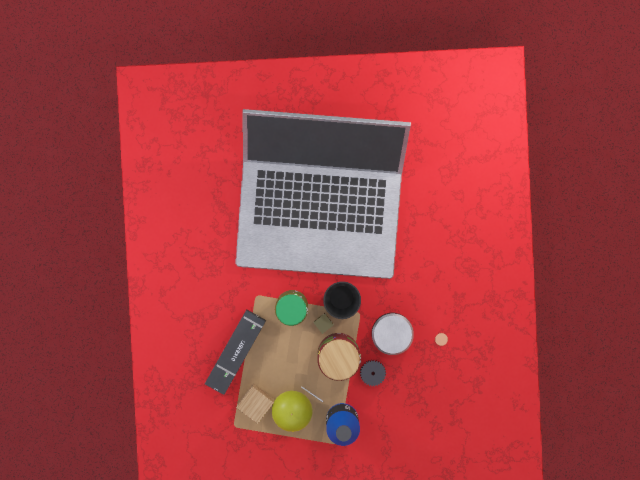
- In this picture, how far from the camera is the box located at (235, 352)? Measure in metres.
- 3.15 metres
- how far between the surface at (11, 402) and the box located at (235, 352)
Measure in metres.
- 0.96 metres
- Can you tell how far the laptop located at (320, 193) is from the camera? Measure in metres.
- 3.16 metres
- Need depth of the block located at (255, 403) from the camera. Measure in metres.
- 3.14 metres
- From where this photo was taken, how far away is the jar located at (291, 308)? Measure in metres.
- 3.08 metres
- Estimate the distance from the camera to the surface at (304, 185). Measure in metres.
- 3.16 metres
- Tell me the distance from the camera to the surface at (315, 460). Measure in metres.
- 3.20 metres
